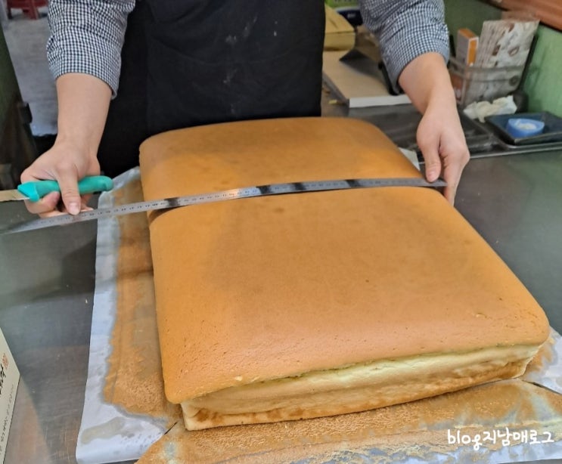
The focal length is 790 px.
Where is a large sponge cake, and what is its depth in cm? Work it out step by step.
Position in the image: (319, 278)
Opposite edges: (150, 227), (540, 344)
Span in pixels = √((540 − 150)² + (344 − 227)²) = 407 px
Real span ≈ 48.0 cm
Depth = focal length × real span ÷ span in pixels = 790 × 48.0 ÷ 407 = 93.2 cm
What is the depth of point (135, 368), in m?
0.958
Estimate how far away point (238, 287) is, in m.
0.913
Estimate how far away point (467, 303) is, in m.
0.910
